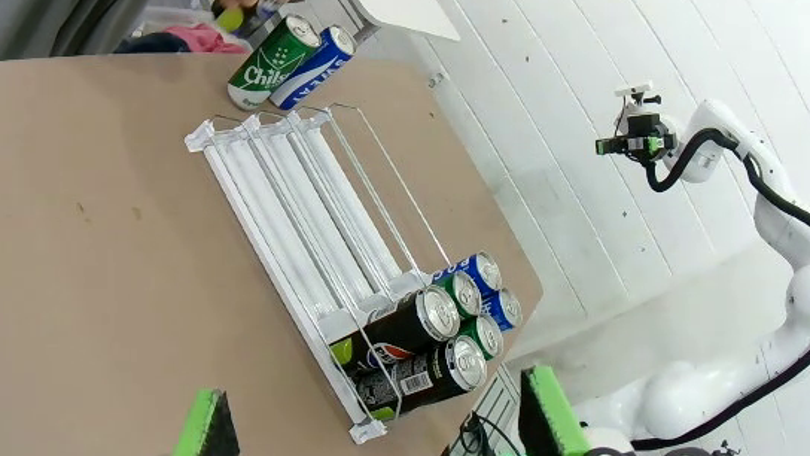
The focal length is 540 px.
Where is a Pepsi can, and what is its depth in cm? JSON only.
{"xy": [338, 46], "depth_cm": 63.4}
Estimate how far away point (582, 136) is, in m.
1.95
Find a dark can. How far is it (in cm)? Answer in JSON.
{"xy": [450, 370], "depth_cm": 48.7}
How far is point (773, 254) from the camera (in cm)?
166.6
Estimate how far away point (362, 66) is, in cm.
95.6
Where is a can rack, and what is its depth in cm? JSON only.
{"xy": [328, 261], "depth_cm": 63.3}
